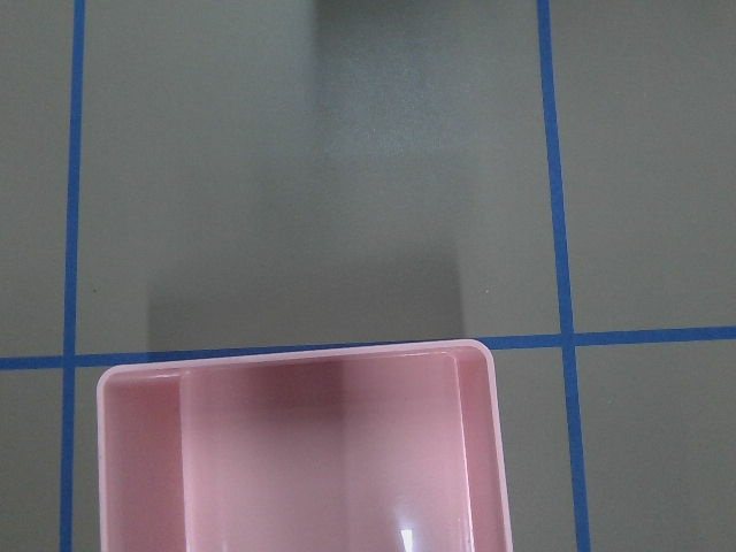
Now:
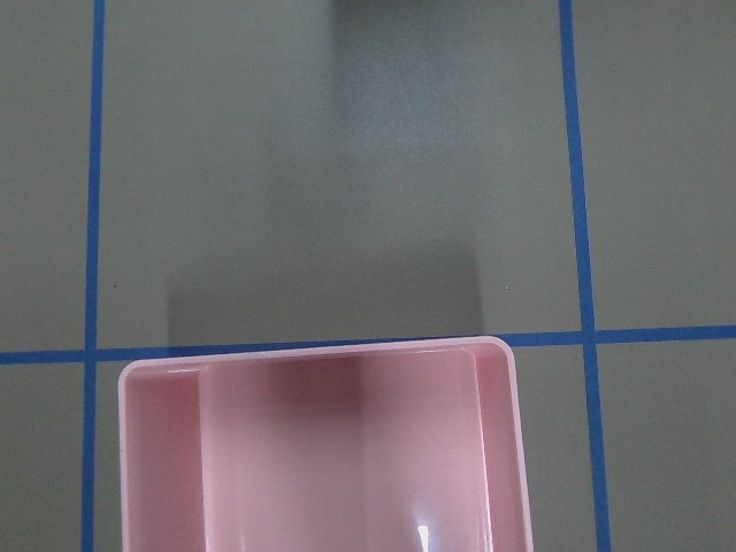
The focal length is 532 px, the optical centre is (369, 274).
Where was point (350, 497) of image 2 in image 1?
[332, 501]
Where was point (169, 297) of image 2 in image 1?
[150, 301]
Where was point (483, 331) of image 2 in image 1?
[464, 335]
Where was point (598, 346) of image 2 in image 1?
[577, 349]
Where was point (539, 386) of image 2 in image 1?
[520, 389]
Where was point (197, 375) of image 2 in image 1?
[178, 380]
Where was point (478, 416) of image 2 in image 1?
[460, 419]
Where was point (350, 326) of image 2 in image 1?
[332, 329]
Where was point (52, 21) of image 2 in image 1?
[31, 23]
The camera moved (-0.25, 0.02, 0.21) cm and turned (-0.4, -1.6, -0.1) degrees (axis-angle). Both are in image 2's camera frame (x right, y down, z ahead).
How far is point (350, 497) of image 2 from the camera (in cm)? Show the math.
Same point in image 1: (332, 501)
Lens distortion: small
With the camera's turn undone = (332, 501) rotated by (0.4, 1.6, 0.1) degrees = (347, 496)
Disparity in x = 347 - 350 = -3 px, too small to triangulate
Depth ≈ 41.5 cm
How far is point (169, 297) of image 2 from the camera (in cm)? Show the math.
Same point in image 1: (150, 301)
Lens distortion: small
With the camera's turn undone = (150, 301) rotated by (0.4, 1.6, 0.1) degrees = (167, 297)
Disparity in x = 167 - 169 = -2 px, too small to triangulate
Depth ≈ 44.4 cm
